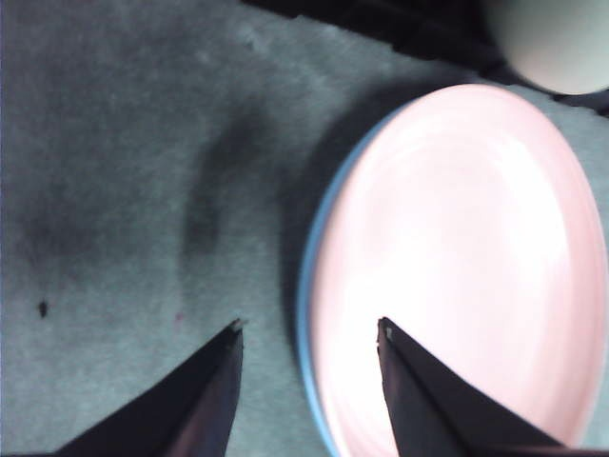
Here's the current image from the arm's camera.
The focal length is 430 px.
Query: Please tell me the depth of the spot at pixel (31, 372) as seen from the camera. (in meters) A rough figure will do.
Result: 0.14 meters.
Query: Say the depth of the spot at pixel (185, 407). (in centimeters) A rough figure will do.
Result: 8 centimeters.
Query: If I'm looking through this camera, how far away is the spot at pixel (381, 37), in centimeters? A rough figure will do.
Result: 21 centimeters.
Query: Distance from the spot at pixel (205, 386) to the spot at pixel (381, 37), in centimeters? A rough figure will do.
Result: 18 centimeters.
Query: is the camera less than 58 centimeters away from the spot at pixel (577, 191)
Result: Yes.
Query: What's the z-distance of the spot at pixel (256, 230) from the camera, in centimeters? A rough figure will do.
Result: 18 centimeters.
